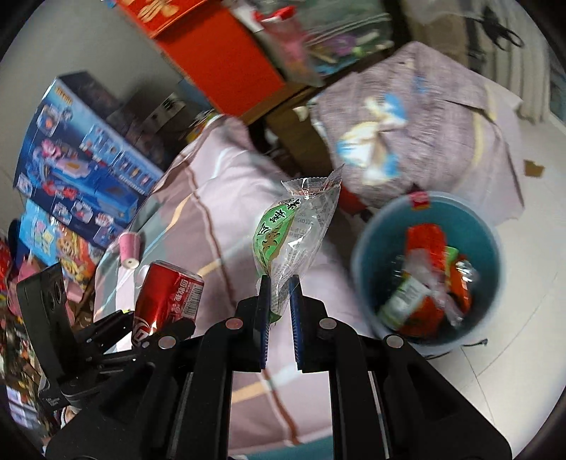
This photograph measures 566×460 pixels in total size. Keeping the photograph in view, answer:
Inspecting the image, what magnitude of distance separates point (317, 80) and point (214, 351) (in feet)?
1.78

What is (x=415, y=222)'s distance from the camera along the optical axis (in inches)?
12.36

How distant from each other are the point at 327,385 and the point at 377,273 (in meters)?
0.24

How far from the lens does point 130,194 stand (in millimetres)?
529

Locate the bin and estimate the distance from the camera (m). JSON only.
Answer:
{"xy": [368, 255], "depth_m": 0.308}

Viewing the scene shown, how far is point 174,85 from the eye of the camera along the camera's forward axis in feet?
2.26

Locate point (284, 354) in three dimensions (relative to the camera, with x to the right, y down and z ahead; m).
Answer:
(0.005, 0.138, 0.209)

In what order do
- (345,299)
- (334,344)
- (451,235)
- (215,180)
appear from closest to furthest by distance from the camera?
(334,344)
(345,299)
(451,235)
(215,180)

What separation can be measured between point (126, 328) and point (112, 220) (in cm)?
55.8

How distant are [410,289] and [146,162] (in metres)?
0.66

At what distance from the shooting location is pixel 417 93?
252 millimetres

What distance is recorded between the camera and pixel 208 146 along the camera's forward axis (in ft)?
1.55

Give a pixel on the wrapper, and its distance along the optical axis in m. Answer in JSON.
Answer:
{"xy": [294, 241], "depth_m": 0.112}

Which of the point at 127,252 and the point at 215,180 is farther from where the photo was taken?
the point at 127,252

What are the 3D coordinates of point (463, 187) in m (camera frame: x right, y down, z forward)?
(0.324, -0.071, 0.278)

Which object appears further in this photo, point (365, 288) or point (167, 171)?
point (167, 171)

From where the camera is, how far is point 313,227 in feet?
0.38

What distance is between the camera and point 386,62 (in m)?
0.33

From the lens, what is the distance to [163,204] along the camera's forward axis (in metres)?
0.55
